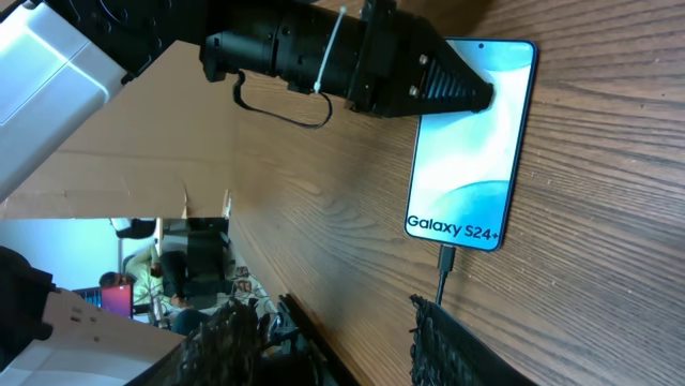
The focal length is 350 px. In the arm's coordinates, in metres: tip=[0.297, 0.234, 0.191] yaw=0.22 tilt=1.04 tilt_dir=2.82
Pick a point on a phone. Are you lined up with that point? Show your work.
Phone: at (467, 149)
Going straight down, the gripper lands at: (615, 257)
Offset right in the image ≈ -0.097 m
Offset up in the image ≈ 0.077 m
Image right, in the arm's axes = (cos(yaw), sin(yaw)) = (cos(0.22), sin(0.22)) = (0.976, 0.218)
Image up, in the arm's axes = (-sin(yaw), cos(yaw)) = (-0.218, 0.976)
Move = offset right * image right + offset up * image up = -0.097 * (0.976, 0.218) + 0.077 * (-0.218, 0.976) = (-0.111, 0.054) m
New position = tip + move = (0.297, 0.234) + (-0.111, 0.054) = (0.186, 0.288) m
Length of the move = sqrt((-0.111)^2 + 0.054^2) = 0.123 m
Lined up (within 0.02 m)? 0.123 >= 0.02, so no
